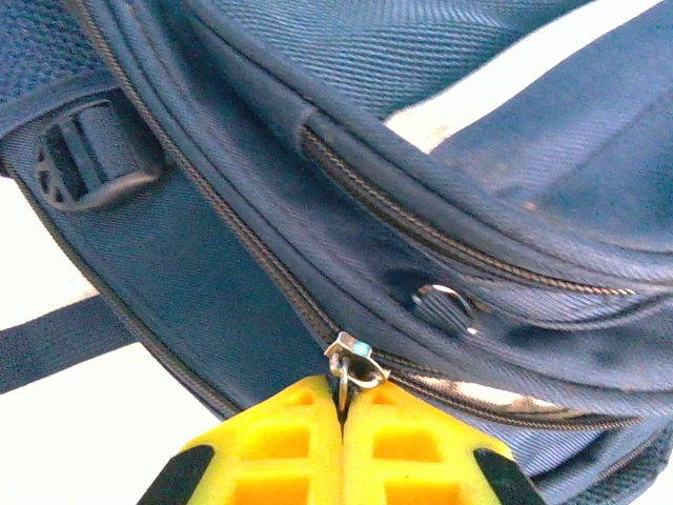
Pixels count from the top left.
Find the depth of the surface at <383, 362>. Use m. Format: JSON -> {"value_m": 0.091}
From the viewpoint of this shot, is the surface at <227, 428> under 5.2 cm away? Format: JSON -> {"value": false}
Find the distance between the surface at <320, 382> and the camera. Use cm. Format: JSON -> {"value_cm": 8.6}
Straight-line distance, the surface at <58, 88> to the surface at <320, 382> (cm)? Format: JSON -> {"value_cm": 10.9}
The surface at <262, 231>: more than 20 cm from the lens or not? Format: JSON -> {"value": false}
